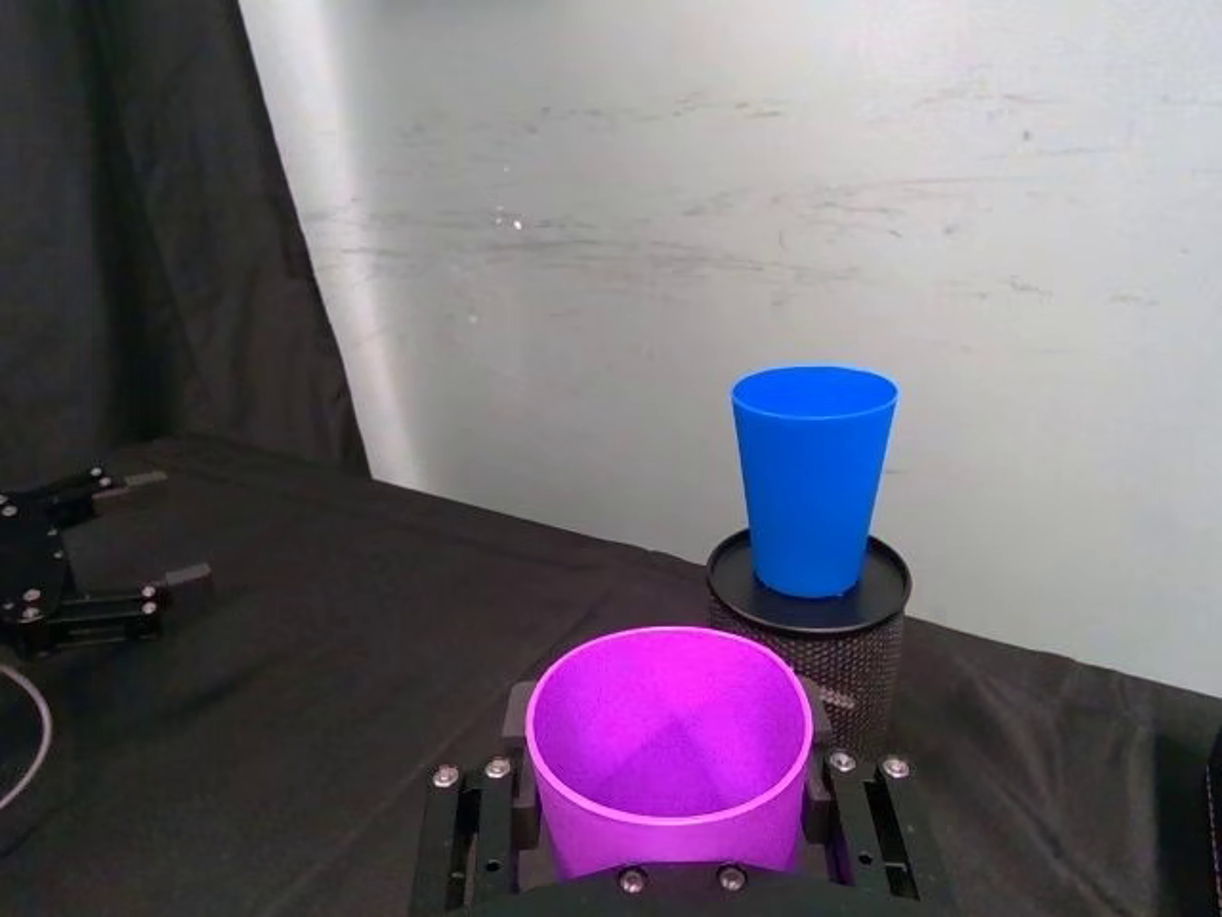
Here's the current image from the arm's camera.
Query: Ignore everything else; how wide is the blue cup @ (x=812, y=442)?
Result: In reality, the blue cup @ (x=812, y=442) is 0.050 m wide.
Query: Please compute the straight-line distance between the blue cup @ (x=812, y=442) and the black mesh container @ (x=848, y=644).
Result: The 3D distance between the blue cup @ (x=812, y=442) and the black mesh container @ (x=848, y=644) comes to 0.080 m.
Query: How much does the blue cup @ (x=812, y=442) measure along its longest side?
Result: The physical length of the blue cup @ (x=812, y=442) comes to roughly 0.095 m.
